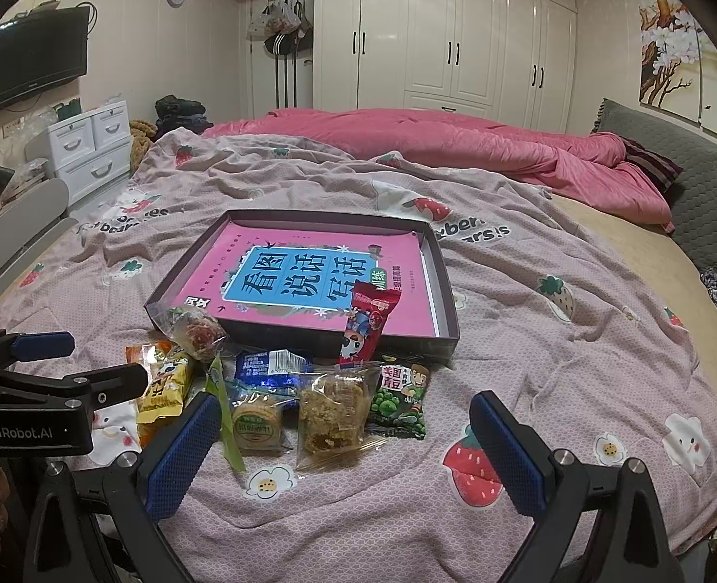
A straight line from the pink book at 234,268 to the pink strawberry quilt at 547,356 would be 36.7 centimeters long.
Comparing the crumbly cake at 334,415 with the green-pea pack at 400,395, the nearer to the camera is the crumbly cake.
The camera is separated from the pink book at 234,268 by 35.0 centimeters.
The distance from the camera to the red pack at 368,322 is 21.5 centimeters.
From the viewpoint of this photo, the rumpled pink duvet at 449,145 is 74.2 centimeters away.
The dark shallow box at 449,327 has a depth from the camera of 26.8 centimeters.
